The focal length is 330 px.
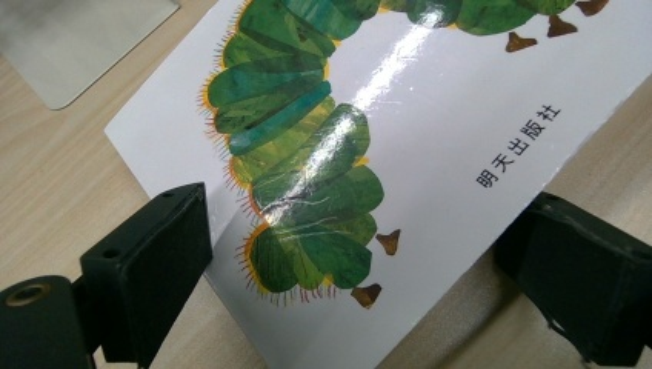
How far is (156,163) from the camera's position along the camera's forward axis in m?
0.109

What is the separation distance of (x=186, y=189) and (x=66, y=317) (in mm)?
38

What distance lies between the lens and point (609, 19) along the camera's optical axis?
3.40 inches

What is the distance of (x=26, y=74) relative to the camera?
185 millimetres

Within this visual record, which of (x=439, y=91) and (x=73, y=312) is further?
(x=439, y=91)

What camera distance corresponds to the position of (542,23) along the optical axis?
92 millimetres

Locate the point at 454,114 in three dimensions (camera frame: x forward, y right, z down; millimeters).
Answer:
(81, 31, -17)

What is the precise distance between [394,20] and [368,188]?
0.189 feet

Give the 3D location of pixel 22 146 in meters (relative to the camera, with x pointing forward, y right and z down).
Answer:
(0.163, -0.149, -0.019)

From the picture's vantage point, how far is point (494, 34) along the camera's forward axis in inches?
3.76

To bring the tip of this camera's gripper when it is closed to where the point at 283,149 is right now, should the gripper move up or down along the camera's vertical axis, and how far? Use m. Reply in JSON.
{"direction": "up", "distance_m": 0.017}

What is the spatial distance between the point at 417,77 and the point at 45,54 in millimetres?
214

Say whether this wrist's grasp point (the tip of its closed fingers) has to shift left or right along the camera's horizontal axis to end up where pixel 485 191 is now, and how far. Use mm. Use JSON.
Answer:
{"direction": "right", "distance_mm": 26}

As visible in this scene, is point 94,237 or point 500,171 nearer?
point 500,171

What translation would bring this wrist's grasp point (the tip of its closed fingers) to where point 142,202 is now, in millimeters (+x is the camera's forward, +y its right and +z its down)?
(22, -85, 0)

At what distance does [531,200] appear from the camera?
72 mm

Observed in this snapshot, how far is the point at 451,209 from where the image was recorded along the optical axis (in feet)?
0.253

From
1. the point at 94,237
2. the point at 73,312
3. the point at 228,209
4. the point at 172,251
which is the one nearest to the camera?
the point at 73,312

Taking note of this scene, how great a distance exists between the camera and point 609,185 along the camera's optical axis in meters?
0.103

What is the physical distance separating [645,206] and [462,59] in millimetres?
70

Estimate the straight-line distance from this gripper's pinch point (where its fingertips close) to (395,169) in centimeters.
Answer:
3.3

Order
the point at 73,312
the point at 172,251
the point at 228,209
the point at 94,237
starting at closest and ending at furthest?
the point at 73,312, the point at 172,251, the point at 228,209, the point at 94,237

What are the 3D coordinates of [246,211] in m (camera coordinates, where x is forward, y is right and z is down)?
(0.093, -0.022, 0.007)

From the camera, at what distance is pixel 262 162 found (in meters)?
0.095

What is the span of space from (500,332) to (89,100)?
0.201 metres

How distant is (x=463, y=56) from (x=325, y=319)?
8.1cm
